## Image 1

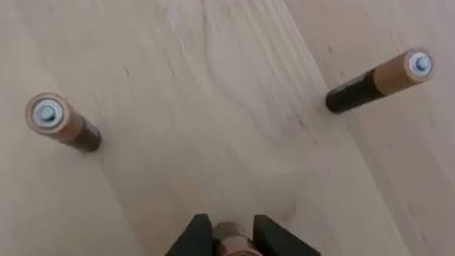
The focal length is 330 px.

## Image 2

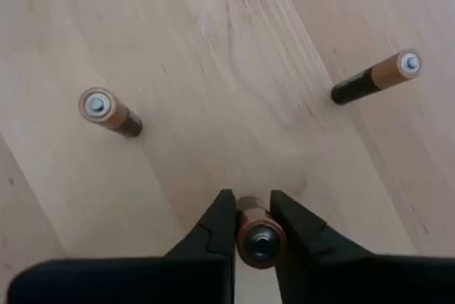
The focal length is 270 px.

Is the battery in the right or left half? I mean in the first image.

Right

